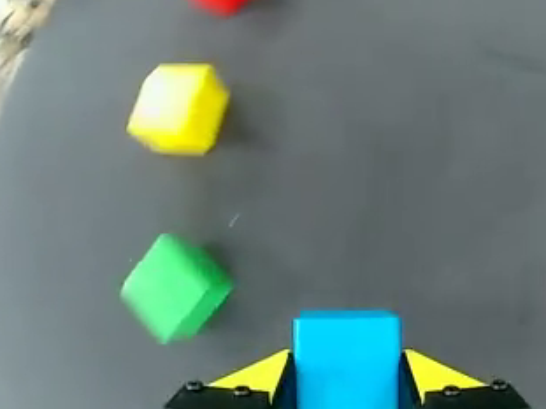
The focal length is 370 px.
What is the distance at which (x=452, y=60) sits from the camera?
0.167 meters

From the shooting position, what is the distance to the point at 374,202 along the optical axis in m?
0.160

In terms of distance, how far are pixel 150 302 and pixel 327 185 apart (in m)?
0.093

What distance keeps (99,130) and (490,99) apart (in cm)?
21.9

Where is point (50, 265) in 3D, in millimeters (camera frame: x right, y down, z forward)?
(-138, 34, 195)

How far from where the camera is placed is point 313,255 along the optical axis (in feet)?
0.529

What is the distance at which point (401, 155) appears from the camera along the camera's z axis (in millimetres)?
162

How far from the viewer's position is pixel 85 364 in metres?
0.177

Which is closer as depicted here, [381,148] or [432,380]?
[432,380]

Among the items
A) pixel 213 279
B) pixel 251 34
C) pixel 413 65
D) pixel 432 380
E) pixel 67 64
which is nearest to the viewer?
pixel 432 380

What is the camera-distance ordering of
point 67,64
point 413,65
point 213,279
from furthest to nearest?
point 67,64 → point 413,65 → point 213,279

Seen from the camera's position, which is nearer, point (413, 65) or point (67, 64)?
point (413, 65)

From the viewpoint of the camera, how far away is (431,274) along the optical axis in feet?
0.485

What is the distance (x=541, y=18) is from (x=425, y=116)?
113mm

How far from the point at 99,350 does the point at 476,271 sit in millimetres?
196

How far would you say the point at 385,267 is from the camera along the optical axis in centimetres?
15.3

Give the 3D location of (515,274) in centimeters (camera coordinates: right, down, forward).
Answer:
(10.7, 3.2, 13.8)

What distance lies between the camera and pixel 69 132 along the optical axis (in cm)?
21.2

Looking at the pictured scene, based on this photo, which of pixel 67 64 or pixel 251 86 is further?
pixel 67 64

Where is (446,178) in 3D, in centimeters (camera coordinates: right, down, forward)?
(7.8, -1.3, 15.5)

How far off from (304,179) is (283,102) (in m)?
0.042

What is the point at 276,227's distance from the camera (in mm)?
168

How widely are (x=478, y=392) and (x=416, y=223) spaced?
0.324 feet
